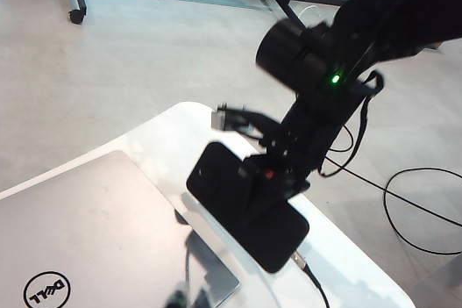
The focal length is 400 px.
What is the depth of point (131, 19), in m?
2.007
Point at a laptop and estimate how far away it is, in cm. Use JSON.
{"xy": [72, 242], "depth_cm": 41.2}
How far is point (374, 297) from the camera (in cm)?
51.2
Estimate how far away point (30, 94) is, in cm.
146.2
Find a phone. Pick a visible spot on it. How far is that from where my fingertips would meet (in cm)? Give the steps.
Where the fingertips would meet: pixel (189, 305), depth ≈ 9.5 cm
Phone: pixel (278, 237), depth ≈ 45.4 cm
Ahead = object depth - fingertip depth = 45.4 - 9.5 = 35.9 cm
Right of the fingertips ≈ 6.6 cm
Down from the fingertips ≈ 6.6 cm
Total distance = √(ahead² + right² + down²) = √(35.9² + 6.6² + 6.6²) = 37.1 cm
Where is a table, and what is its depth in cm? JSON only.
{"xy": [362, 285], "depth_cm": 51.9}
